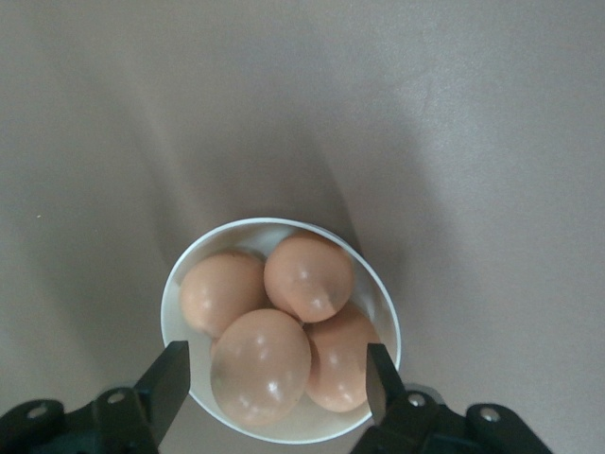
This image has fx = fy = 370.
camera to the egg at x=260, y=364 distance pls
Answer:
Estimated at 148 mm.
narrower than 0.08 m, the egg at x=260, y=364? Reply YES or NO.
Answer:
YES.
